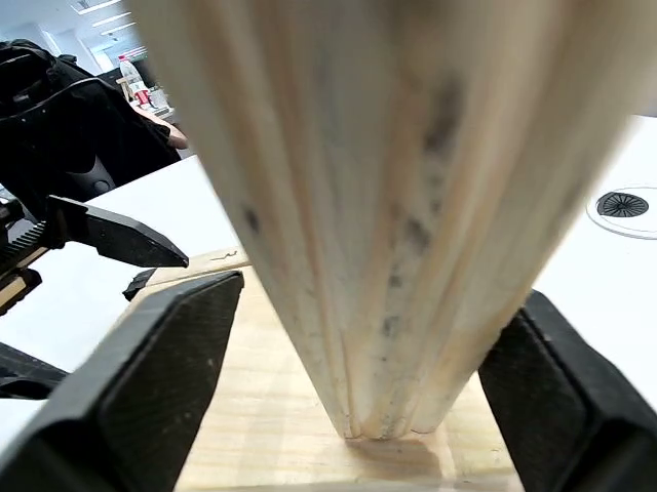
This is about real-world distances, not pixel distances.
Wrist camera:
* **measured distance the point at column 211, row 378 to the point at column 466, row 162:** 77 mm
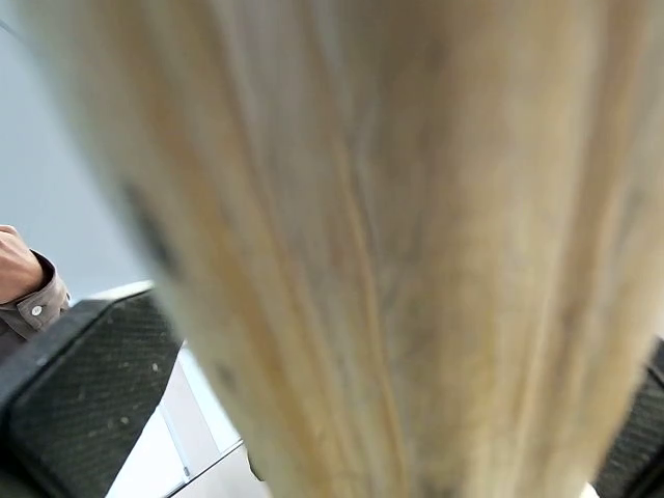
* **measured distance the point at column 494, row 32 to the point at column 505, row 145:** 14 mm
